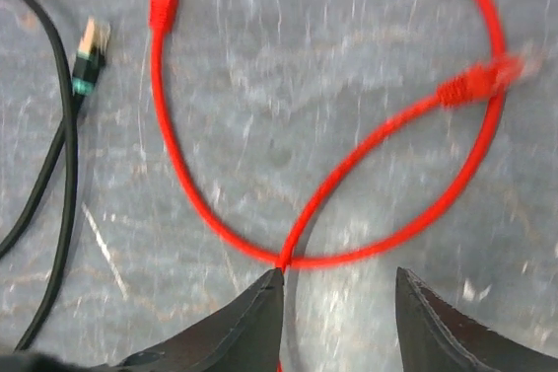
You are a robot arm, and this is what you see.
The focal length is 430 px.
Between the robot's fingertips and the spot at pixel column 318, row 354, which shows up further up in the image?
the robot's fingertips
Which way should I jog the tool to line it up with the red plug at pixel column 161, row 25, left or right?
left
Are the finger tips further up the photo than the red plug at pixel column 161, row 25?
no
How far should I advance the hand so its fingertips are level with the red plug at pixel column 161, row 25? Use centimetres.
16.1
